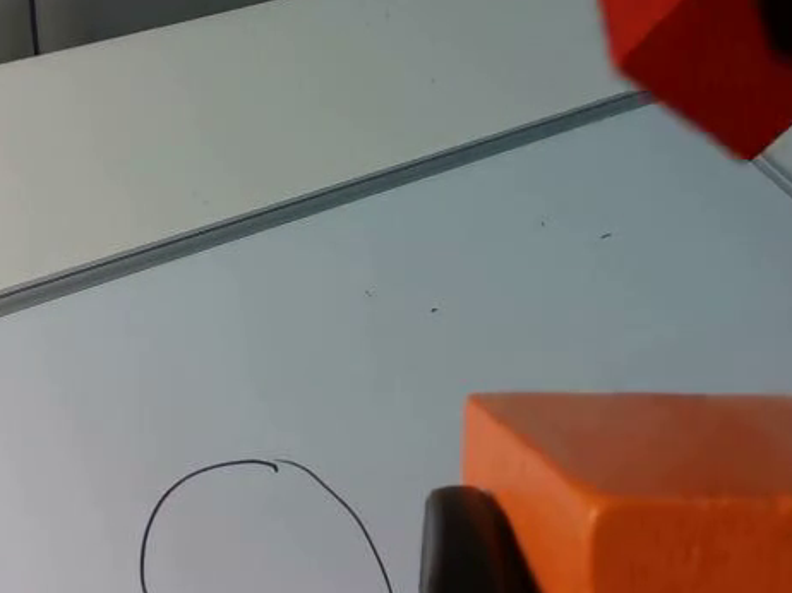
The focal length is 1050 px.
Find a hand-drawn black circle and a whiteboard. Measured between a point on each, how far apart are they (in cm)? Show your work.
Hand-drawn black circle: at (160, 559), depth ~ 47.1 cm
Whiteboard: at (494, 347), depth ~ 57.8 cm
Offset in the image plane ~ 18.7 cm
Depth offset = 57.8 - 47.1 = 10.7 cm
Total distance = sqrt(offset in the image plane**2 + depth offset**2) = sqrt(18.7**2 + 10.7**2) = 21.5 cm
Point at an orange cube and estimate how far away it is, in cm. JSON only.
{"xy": [683, 489], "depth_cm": 9.3}
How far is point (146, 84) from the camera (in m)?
0.703
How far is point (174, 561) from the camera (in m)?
0.471
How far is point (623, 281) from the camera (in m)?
0.626
